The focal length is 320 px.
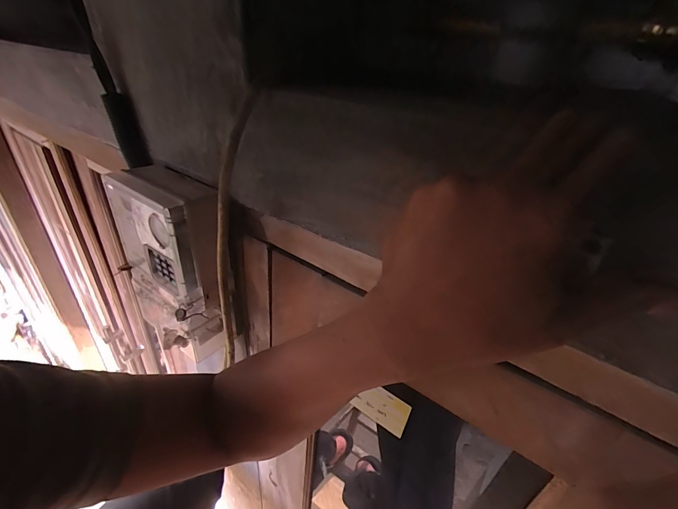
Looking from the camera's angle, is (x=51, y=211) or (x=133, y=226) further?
(x=51, y=211)

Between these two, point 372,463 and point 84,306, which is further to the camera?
point 84,306

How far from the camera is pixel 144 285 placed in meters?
0.41

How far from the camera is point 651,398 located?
19.0 centimetres

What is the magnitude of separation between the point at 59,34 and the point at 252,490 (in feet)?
2.93

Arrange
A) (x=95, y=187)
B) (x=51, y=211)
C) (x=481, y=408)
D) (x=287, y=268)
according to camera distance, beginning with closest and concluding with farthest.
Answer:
(x=481, y=408) → (x=287, y=268) → (x=95, y=187) → (x=51, y=211)

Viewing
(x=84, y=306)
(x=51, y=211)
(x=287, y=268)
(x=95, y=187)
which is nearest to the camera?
(x=287, y=268)

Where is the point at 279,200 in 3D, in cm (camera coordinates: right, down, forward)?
(-5.6, -5.1, 30.7)

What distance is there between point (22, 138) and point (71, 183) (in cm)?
32.1

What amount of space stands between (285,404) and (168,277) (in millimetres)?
222

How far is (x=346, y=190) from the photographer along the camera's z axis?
254 millimetres

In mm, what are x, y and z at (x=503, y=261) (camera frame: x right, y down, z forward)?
(71, 3, 141)

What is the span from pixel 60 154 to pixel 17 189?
20.47 inches

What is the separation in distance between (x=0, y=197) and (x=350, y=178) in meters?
1.60

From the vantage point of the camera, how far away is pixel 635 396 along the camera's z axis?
197mm

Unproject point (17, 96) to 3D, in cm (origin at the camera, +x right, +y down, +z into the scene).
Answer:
(-59.8, -29.4, 60.3)

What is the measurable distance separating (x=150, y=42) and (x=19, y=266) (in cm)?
154.6

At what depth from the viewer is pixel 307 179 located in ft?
0.90

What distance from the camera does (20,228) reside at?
4.169 feet

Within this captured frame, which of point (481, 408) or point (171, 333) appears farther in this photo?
point (171, 333)

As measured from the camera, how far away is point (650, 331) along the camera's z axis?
17.5cm

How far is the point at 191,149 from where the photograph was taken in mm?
382

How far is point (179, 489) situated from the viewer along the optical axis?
2.028ft
